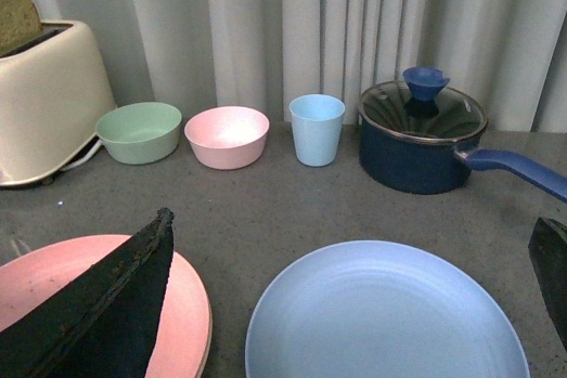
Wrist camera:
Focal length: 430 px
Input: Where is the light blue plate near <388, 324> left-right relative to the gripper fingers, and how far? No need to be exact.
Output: Right: 2 in.
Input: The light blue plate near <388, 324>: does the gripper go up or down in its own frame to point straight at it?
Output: Down.
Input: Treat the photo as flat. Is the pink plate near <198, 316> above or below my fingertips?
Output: Below.
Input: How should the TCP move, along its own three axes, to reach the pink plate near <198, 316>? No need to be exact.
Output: Left: 4 in, down: 10 in and forward: 6 in.
